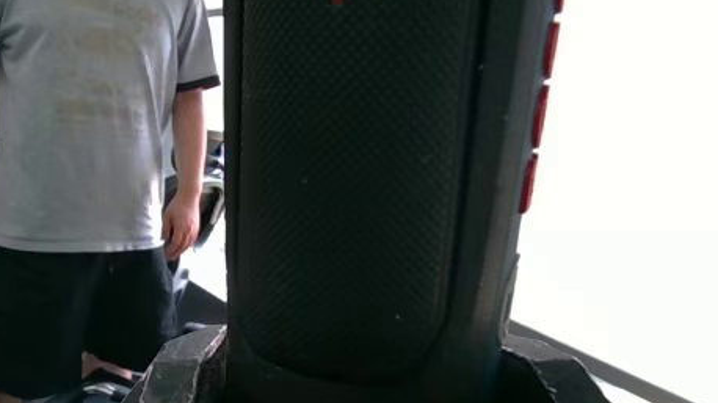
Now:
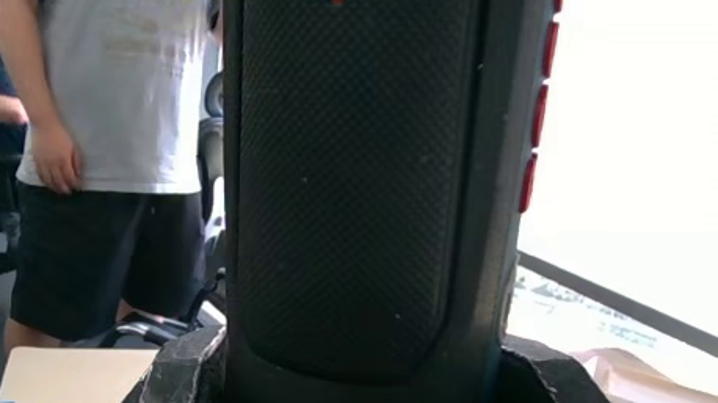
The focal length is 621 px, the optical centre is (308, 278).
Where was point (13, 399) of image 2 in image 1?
out of view
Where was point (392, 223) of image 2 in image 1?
on the gripper
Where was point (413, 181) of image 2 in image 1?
on the gripper
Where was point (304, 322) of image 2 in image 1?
on the gripper
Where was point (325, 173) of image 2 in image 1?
on the gripper
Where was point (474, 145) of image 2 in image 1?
on the gripper
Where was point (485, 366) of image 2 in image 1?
on the gripper
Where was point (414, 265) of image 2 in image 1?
on the gripper
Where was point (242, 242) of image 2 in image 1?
on the gripper
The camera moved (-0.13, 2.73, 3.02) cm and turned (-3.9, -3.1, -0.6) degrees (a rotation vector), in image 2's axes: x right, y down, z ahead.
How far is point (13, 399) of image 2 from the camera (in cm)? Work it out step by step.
Same point in image 1: out of view, so can't triangulate
Estimated depth ~ 53.2 cm
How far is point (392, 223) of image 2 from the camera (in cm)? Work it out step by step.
Same point in image 1: it moves with the camera, so can't triangulate
Estimated depth ~ 6.1 cm
